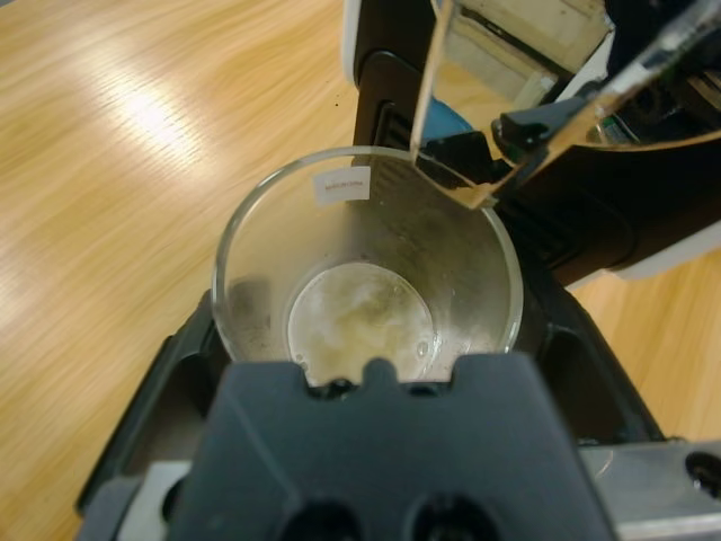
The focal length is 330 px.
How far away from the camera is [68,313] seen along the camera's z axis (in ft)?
0.538

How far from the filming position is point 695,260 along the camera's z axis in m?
0.249

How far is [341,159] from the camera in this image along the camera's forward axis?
0.322 feet

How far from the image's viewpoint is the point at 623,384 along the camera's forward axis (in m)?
0.068

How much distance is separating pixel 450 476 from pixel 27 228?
0.242 metres

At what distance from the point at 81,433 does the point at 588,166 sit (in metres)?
0.211

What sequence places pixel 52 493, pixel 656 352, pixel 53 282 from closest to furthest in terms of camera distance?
pixel 52 493
pixel 53 282
pixel 656 352

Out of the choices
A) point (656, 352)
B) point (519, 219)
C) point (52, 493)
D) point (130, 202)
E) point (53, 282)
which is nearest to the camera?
point (519, 219)

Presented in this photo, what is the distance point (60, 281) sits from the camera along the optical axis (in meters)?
0.169

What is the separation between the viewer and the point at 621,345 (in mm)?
211

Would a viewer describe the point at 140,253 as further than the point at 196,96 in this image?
No

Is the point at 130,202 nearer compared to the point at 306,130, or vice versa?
the point at 130,202

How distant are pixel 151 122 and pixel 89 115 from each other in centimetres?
3.7

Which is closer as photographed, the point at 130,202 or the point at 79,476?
the point at 79,476

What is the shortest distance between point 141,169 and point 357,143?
0.516ft

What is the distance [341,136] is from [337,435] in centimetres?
22.4

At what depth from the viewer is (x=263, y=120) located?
0.226 metres

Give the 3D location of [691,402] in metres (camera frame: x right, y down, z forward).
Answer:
(0.203, 0.069, 0.205)

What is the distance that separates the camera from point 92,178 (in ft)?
0.627

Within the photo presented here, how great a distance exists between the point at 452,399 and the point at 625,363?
217 millimetres

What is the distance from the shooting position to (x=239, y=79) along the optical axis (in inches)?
9.26

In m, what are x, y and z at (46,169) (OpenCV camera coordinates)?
(-0.186, -0.071, 0.188)

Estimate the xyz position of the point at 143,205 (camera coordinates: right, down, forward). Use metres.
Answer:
(-0.128, -0.049, 0.190)
